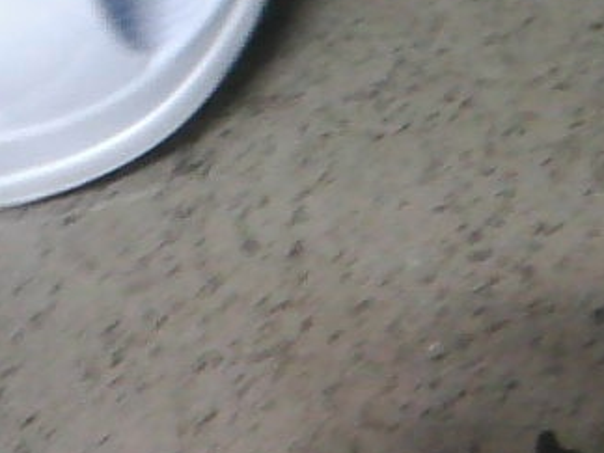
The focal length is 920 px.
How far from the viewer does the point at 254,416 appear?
206 millimetres

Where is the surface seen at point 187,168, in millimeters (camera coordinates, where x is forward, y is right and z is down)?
(233, -29, -14)

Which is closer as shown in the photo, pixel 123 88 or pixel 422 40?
pixel 123 88

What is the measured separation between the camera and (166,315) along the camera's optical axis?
21.9cm

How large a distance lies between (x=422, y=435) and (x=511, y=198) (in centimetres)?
6.0

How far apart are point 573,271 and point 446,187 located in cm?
3.6

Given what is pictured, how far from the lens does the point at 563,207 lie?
8.43 inches

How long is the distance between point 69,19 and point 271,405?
0.317 feet

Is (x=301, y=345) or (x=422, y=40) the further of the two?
(x=422, y=40)

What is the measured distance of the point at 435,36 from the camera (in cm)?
23.7

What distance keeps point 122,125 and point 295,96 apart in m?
0.045

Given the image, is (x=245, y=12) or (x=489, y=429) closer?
(x=489, y=429)

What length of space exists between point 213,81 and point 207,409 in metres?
0.078

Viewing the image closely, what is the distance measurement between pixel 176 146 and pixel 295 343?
0.061 m

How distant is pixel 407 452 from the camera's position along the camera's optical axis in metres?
0.198

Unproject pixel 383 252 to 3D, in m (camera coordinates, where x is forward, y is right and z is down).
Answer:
(0.217, 0.019, 0.006)

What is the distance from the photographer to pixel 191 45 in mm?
217

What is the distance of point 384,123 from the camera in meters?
0.229

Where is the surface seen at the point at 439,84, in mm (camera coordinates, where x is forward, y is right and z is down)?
(231, 34, -35)

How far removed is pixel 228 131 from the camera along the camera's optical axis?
9.26 inches

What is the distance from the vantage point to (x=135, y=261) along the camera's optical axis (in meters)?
0.225
